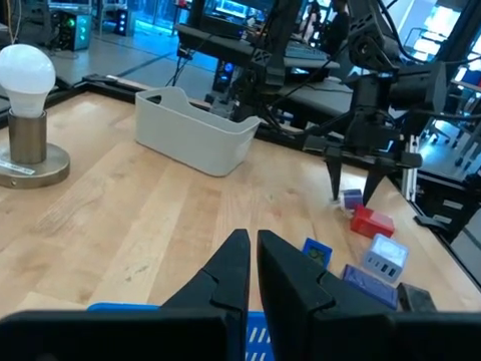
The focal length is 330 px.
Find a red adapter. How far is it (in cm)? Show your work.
Location: (372, 224)
Edge pixels: (354, 217), (393, 232)
Apparent size = √((393 − 354)² + (232 − 217)²) = 42 px
True size ≈ 6.0 cm
Distance from the camera = focal length × true size ÷ apparent size = 330 × 6.0 ÷ 42 = 47.1 cm
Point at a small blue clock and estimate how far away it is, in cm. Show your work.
Location: (318, 251)
Edge pixels: (304, 246), (329, 258)
Apparent size = √((329 − 304)² + (258 − 246)²) = 28 px
True size ≈ 3.3 cm
Distance from the camera = focal length × true size ÷ apparent size = 330 × 3.3 ÷ 28 = 38.9 cm
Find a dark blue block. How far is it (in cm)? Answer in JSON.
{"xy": [356, 277], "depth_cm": 37.1}
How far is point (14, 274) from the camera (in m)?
0.281
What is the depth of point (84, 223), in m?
0.362
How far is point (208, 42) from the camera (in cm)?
110.8
